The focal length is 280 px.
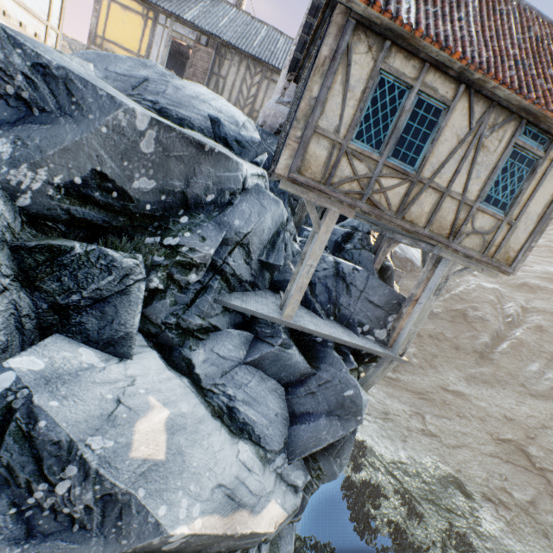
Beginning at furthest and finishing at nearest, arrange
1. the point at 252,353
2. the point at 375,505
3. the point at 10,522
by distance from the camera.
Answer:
the point at 375,505
the point at 252,353
the point at 10,522

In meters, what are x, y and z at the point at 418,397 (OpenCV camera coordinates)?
(9.28, 7.87, 18.05)

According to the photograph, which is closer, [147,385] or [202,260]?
[147,385]

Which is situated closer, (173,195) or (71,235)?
(71,235)

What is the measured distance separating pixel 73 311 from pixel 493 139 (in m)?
8.46

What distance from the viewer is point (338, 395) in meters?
6.92

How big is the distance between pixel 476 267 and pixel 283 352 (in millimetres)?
5215

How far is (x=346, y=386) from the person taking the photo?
6941 millimetres

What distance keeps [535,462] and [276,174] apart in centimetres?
1960

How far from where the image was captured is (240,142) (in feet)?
23.3

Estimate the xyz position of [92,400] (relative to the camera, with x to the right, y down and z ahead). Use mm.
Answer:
(-2444, 1650, 3680)

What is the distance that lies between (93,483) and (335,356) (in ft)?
18.0

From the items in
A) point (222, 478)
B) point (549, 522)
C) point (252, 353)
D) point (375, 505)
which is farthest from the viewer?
point (549, 522)

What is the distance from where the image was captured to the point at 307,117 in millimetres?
5359

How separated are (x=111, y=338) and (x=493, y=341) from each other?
28.8m

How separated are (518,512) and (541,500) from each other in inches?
70.5

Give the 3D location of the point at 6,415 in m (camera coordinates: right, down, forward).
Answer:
(-3.06, 1.57, 3.13)

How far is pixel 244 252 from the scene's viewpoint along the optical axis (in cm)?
677

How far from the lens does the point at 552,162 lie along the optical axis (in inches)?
236

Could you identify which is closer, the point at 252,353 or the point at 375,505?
the point at 252,353

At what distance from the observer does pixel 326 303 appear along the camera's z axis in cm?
829

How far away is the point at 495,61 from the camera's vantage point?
17.4 ft

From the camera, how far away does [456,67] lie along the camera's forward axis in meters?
5.12
